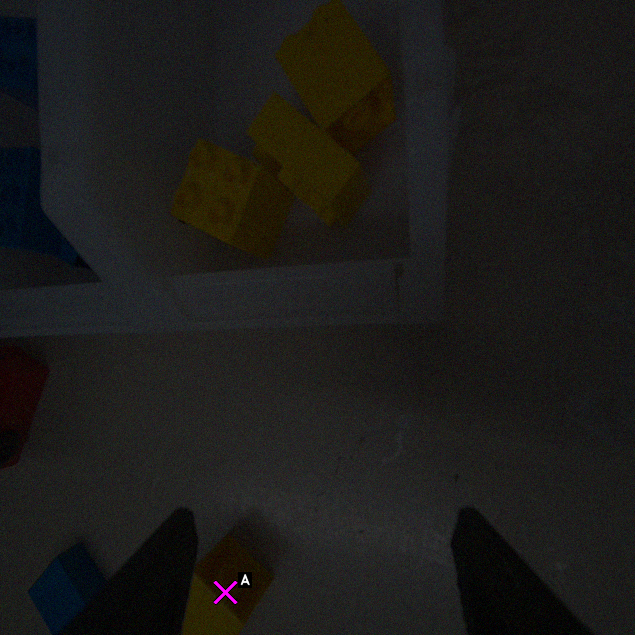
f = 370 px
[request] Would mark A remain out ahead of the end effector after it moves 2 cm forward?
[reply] yep
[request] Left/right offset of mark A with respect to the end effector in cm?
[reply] left 4.2 cm
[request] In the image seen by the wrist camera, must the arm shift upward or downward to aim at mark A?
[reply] down
